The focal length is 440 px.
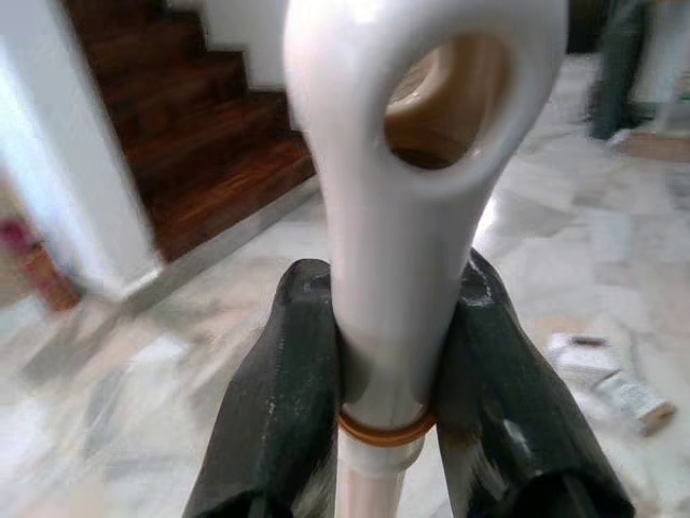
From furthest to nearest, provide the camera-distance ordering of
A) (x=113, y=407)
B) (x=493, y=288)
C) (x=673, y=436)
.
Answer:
1. (x=113, y=407)
2. (x=673, y=436)
3. (x=493, y=288)

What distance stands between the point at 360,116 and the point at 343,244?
0.060 feet

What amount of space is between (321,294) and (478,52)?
0.147 ft

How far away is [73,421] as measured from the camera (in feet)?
3.432

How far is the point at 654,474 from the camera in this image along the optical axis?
826 millimetres

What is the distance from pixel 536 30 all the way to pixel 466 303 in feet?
0.139

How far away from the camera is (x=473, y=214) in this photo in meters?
0.062

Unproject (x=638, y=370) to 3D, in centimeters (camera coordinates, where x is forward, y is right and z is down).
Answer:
(99.4, 65.6, 25.8)

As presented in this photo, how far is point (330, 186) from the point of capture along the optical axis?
6.2cm

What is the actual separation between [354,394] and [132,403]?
1.169 meters

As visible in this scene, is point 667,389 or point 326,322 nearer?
point 326,322

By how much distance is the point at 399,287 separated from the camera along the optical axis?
6.4cm

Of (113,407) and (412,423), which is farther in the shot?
(113,407)

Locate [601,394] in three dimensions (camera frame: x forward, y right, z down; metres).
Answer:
(0.933, 0.535, 0.292)

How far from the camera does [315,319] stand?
0.070m

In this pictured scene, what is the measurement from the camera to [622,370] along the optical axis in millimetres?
959

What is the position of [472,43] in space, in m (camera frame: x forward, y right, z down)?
(0.064, 0.018, -0.031)

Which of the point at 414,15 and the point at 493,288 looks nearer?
the point at 414,15

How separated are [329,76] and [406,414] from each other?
0.202ft

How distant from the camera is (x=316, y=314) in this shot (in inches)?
2.81

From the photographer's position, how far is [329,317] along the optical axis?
0.072m

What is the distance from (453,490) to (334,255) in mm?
43

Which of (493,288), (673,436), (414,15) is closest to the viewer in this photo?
(414,15)
